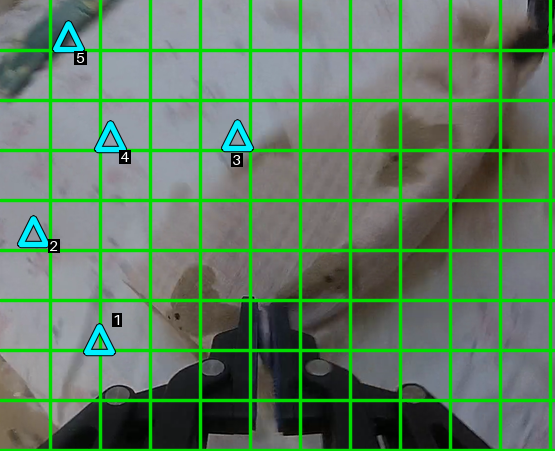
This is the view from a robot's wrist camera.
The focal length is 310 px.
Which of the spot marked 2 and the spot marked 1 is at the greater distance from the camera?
spot marked 2
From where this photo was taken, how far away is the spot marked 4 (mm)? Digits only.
249
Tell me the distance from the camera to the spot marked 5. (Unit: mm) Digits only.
305
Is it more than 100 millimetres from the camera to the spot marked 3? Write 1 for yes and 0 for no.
1
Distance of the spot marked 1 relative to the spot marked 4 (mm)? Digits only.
184
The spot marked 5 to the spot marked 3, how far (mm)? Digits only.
355
